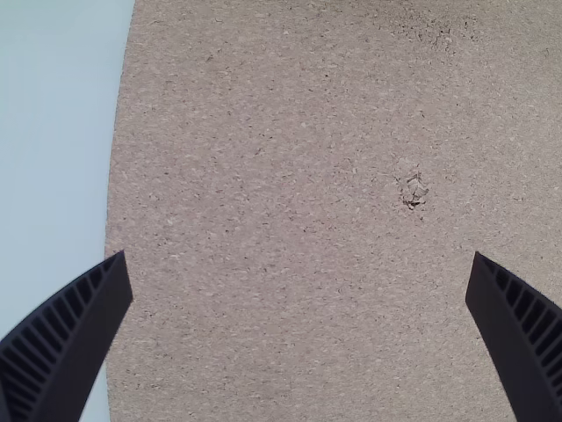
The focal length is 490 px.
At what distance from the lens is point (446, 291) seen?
0.19m

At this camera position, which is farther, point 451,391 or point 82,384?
point 451,391

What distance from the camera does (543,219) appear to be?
197mm

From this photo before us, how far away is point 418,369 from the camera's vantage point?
7.60 inches

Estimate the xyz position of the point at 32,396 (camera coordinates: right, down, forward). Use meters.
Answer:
(-0.052, 0.034, 0.072)

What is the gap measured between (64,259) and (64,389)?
109 mm

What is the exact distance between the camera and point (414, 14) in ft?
0.61

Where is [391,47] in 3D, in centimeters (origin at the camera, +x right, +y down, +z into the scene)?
(3.6, -7.1, 18.6)

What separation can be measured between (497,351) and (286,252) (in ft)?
0.32

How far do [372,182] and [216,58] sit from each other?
7.9cm

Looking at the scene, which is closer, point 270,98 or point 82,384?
point 82,384

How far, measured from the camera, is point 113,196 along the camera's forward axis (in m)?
0.18

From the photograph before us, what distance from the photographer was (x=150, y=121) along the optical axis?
0.584ft

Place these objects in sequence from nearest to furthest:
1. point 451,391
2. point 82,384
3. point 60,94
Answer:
point 82,384 → point 60,94 → point 451,391

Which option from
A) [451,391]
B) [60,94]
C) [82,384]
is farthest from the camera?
[451,391]

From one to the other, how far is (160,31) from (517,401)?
0.18 meters

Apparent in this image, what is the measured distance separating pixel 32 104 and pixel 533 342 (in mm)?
202

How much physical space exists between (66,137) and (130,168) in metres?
0.03

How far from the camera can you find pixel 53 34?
0.17m

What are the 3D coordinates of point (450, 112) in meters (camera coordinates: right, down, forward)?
(0.062, -0.044, 0.190)

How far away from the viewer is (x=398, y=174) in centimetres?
18.8

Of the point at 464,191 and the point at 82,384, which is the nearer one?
the point at 82,384

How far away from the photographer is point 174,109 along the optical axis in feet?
0.59
